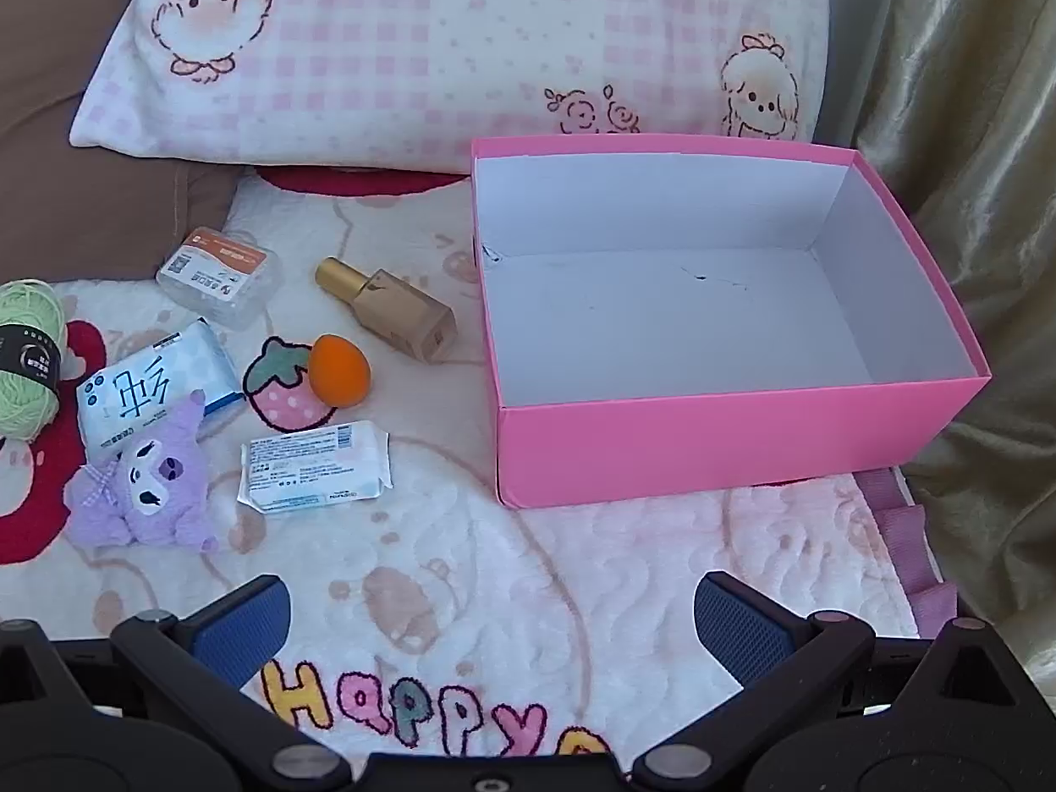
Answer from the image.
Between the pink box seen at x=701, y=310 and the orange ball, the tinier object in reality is the orange ball.
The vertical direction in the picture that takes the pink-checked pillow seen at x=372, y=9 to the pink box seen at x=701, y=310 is down.
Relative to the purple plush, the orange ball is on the right in the image.
